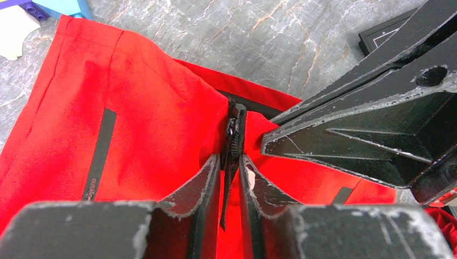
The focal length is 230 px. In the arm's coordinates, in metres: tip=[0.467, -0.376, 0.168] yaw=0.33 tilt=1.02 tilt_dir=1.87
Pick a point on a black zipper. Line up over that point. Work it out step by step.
Black zipper: at (233, 135)
Going straight down, the gripper lands at: (229, 159)
Error right in the picture ≈ 0.002 m
Error up in the picture ≈ 0.014 m
Picture right, in the arm's axes = (cos(yaw), sin(yaw)) = (cos(0.33), sin(0.33)) = (0.946, 0.324)
Picture up, in the arm's axes = (-sin(yaw), cos(yaw)) = (-0.324, 0.946)
Move = error right · picture right + error up · picture up = 0.002 · (0.946, 0.324) + 0.014 · (-0.324, 0.946) = (-0.003, 0.014) m
Goal = tip + move = (0.467, -0.376) + (-0.003, 0.014) = (0.464, -0.362) m
Distance to move = √((-0.003)² + 0.014²) = 0.014 m
Lined up already (within 0.02 m)? 0.014 < 0.02, so yes
